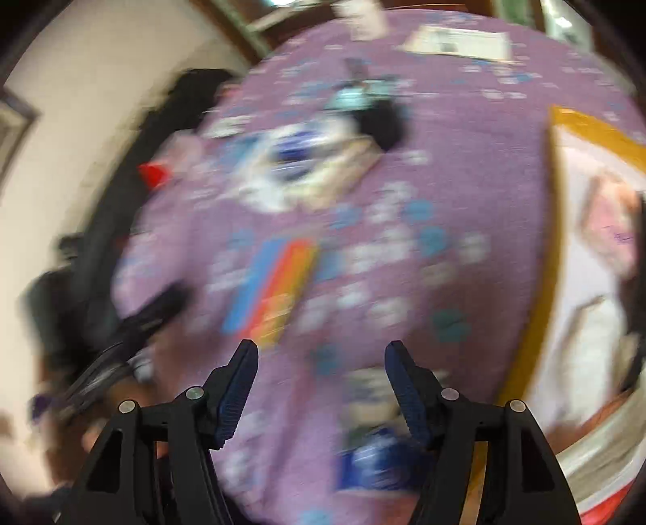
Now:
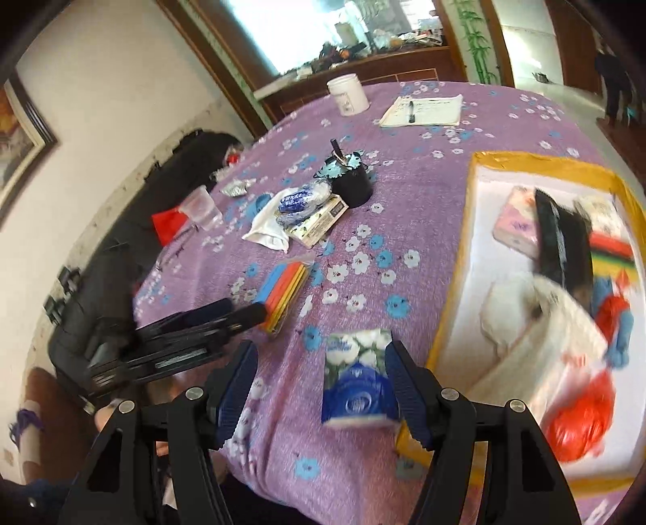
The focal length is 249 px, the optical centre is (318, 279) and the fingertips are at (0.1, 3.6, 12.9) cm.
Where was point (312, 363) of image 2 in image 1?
[326, 398]
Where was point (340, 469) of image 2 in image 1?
out of view
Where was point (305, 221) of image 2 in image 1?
[312, 174]
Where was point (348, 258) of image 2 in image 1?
[377, 233]
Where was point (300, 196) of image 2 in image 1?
[304, 137]
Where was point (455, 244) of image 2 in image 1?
[534, 234]
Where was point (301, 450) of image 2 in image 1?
[313, 499]
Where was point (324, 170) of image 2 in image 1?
[336, 99]
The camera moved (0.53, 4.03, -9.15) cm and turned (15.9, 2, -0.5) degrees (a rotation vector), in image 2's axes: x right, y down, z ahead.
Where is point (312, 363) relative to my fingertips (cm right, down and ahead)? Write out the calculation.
Same point in image 1: (326, 398)
Lens distortion: small
Without the rotation = (326, 398) rotated by (-15.9, -2, 0.5) degrees = (316, 499)
Disparity in y = 499 - 363 = 136 px
Pixels from centre = 499 - 279 = 220 px
Depth = (focal length * move down - pixels from centre * move ahead) / disparity = (249 * 4.03 - 220 * (-9.15)) / 136 = (1003.47 - (-2013)) / 136 = 3016.47 / 136 = 22.2 cm
Right of the camera ≈ -0.6 cm
Down from the camera ≈ 7.8 cm
From the fingertips = (right, down, depth) - fingertips = (-0.6, 7.8, 22.2) - (0.1, 3.6, 12.9) = (-0.7, 4.2, 9.3) cm
Between the fingers? no
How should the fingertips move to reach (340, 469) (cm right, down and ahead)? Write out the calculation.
Same point in image 1: out of view, so can't triangulate
Depth ≈ 14.4 cm
Right of the camera ≈ 1.7 cm
Down from the camera ≈ 14.1 cm
From the fingertips = (right, down, depth) - fingertips = (1.7, 14.1, 14.4) - (0.1, 3.6, 12.9) = (1.6, 10.5, 1.5) cm
Between the fingers? no
